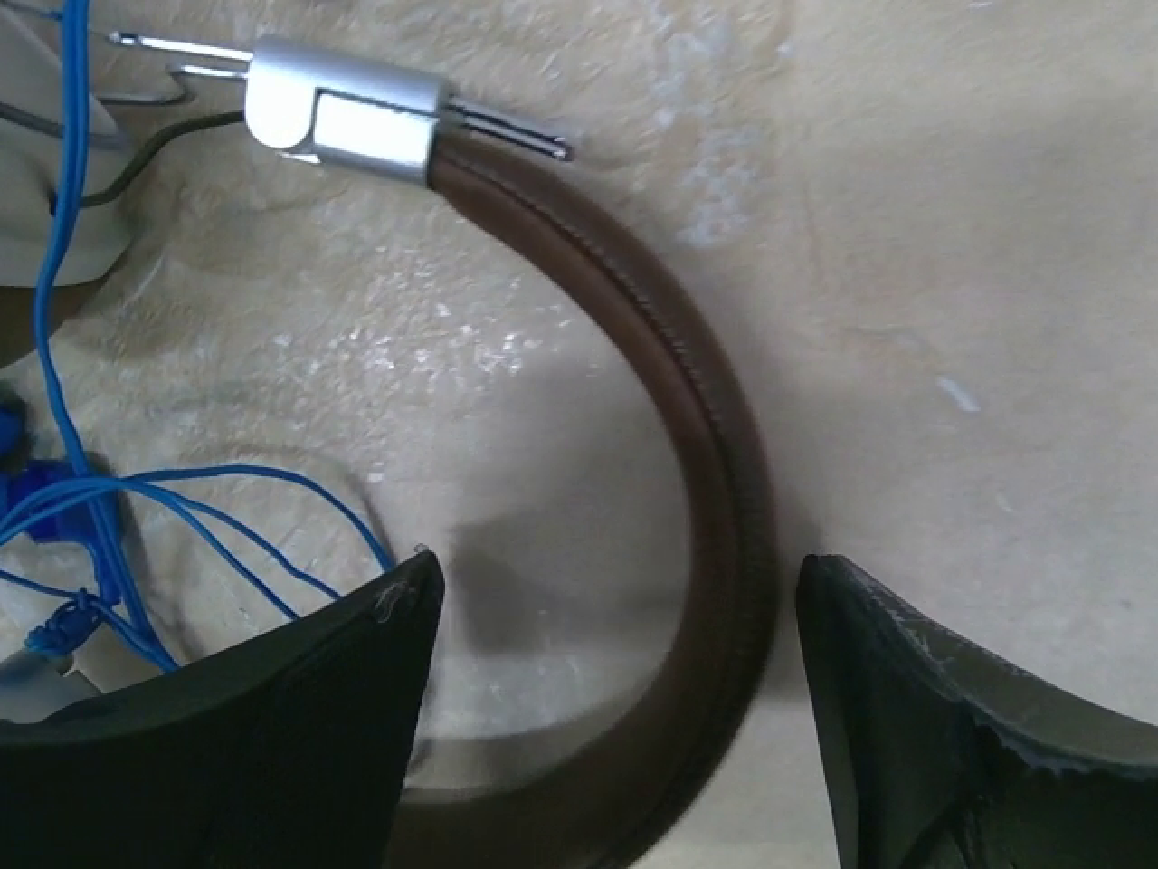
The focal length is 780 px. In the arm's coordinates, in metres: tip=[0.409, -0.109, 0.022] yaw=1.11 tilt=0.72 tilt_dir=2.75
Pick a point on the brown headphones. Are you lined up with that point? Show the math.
Brown headphones: at (704, 417)
Where the gripper would land if it went straight down: (640, 563)
Offset right in the image ~ 0.013 m
Offset up in the image ~ 0.032 m
Image right, in the arm's axes = (cos(yaw), sin(yaw)) = (cos(1.11), sin(1.11)) = (0.445, 0.896)
Image up, in the arm's axes = (-sin(yaw), cos(yaw)) = (-0.896, 0.445)
Move = offset right * image right + offset up * image up = 0.013 * (0.445, 0.896) + 0.032 * (-0.896, 0.445) = (-0.023, 0.026) m
Target = tip + move = (0.409, -0.109) + (-0.023, 0.026) = (0.386, -0.083) m
Length of the move = sqrt((-0.023)**2 + 0.026**2) = 0.035 m
Lined up (within 0.02 m)? 0.035 >= 0.02, so no
